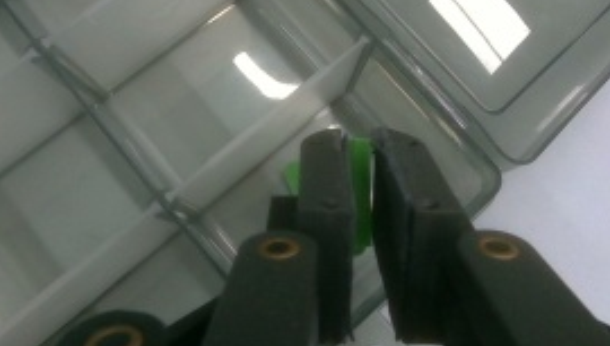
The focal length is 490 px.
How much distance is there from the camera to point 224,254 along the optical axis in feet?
0.49

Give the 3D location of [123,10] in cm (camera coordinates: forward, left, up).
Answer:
(12.3, 4.6, 4.2)

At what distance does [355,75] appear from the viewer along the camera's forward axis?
14.3cm

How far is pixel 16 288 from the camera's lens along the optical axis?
0.14 metres

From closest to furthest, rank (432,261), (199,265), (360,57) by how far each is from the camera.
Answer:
1. (432,261)
2. (360,57)
3. (199,265)

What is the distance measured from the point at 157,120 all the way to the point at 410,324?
109mm

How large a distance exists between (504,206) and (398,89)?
5.1 cm

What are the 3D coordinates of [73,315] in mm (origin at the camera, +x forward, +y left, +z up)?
(140, 64, -39)

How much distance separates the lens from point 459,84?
0.522ft

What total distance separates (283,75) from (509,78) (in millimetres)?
75

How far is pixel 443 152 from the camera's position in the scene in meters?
0.16

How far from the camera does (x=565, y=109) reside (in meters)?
0.16

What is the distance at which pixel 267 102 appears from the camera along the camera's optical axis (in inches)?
6.18

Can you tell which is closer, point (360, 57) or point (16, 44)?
point (360, 57)

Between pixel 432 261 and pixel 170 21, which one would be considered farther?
pixel 170 21

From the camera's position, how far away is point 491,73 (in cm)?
16.0

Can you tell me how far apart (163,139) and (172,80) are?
19 millimetres

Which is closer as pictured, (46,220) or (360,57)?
(360,57)

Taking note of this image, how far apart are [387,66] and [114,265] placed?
100mm

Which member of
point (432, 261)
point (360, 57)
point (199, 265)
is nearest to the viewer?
point (432, 261)

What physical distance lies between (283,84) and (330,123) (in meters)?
0.02

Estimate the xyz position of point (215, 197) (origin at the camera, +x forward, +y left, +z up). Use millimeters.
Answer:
(146, 26, -7)

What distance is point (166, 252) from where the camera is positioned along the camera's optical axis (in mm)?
148
